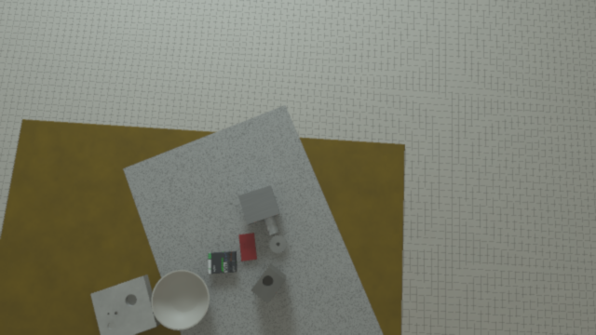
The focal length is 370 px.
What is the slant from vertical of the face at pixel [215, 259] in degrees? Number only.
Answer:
90
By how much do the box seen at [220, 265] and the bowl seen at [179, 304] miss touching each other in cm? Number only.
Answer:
1.9
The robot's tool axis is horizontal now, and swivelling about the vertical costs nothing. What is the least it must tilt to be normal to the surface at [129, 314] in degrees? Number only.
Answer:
90
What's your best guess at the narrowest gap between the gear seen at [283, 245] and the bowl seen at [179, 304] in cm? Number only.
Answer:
16.3
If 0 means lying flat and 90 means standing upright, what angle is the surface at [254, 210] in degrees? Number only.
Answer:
0
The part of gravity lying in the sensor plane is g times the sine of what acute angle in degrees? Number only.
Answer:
9
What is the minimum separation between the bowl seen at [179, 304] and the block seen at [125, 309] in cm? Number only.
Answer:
0.9
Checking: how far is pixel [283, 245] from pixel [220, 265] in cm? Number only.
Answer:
15.4
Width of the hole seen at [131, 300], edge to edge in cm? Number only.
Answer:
2.6
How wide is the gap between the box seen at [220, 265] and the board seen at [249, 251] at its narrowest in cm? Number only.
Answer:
1.0
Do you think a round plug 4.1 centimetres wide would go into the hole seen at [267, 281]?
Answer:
no
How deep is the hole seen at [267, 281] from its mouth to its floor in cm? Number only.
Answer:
1.3
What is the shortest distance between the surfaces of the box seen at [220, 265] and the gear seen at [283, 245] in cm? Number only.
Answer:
7.9
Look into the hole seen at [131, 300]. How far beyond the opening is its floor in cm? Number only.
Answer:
1.1
